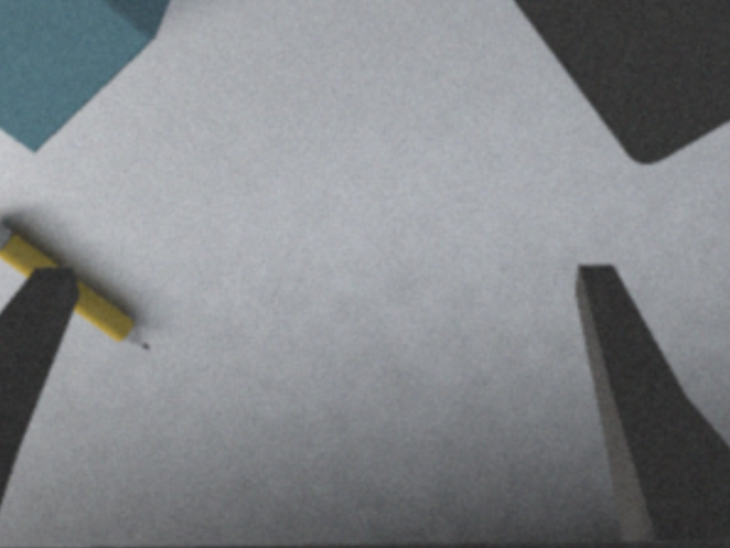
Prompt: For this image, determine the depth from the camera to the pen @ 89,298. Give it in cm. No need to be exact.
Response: The camera is 41 centimeters from the pen @ 89,298.

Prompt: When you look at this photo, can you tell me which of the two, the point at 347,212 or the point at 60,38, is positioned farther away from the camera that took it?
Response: The point at 347,212 is further.

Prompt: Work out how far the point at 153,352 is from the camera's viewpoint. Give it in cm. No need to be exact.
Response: Somewhere near 44 centimeters.

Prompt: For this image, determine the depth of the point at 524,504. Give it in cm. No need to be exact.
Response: Estimated at 51 centimeters.

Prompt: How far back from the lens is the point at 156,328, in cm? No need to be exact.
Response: I'd say 43 centimeters.

